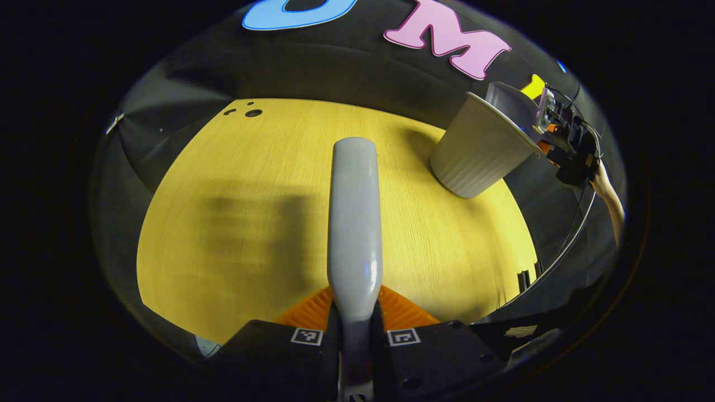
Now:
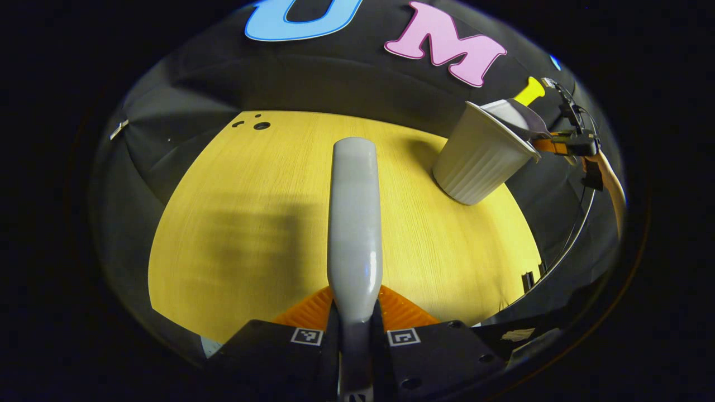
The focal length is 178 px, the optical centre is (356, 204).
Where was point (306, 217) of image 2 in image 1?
[298, 210]
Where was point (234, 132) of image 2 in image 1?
[225, 119]
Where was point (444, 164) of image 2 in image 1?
[441, 156]
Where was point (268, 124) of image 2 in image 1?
[260, 111]
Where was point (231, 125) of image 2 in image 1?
[223, 113]
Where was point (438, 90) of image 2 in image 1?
[438, 80]
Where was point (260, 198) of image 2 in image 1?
[248, 189]
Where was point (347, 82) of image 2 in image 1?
[344, 70]
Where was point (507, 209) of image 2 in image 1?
[504, 204]
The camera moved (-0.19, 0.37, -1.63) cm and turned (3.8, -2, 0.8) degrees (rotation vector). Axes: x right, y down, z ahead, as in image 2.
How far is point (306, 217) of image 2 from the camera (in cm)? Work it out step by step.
Same point in image 1: (298, 210)
Lens distortion: small
Without the rotation = (298, 210) rotated by (-3.8, 2, -0.8) degrees = (305, 222)
Shift in y = 222 - 217 = 5 px, too small to triangulate
Estimated depth ≈ 30.1 cm
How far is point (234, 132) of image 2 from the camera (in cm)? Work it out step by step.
Same point in image 1: (225, 119)
Lens distortion: too large to triangulate
Estimated depth ≈ 41.6 cm
